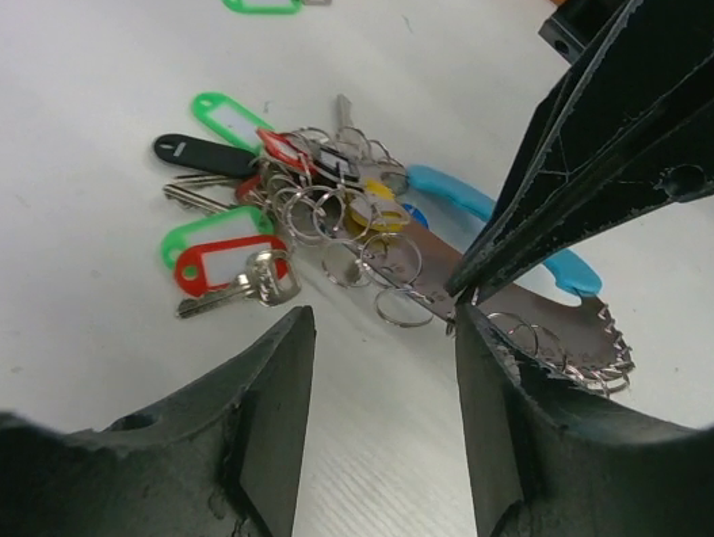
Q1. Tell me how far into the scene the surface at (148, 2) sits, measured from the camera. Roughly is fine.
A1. Maybe 0.29 metres.

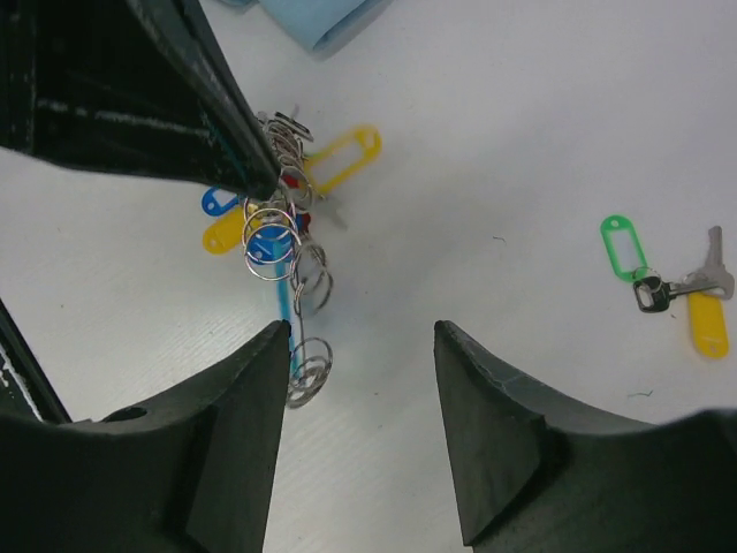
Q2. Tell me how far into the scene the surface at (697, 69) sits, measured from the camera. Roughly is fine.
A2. Maybe 0.34 metres.

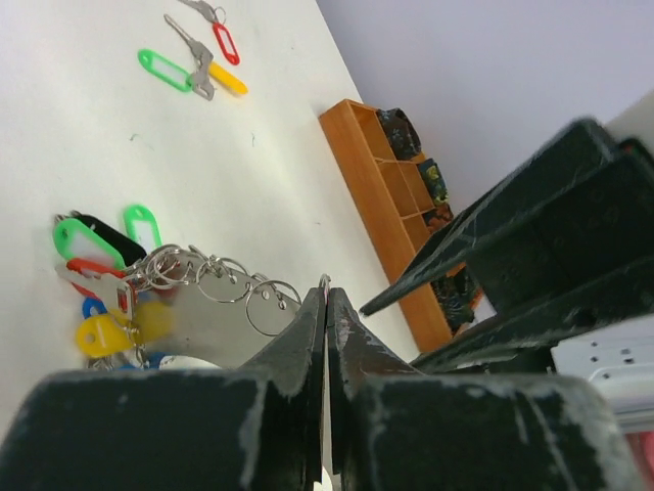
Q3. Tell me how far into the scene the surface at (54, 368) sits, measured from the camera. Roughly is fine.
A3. Maybe 0.19 metres.

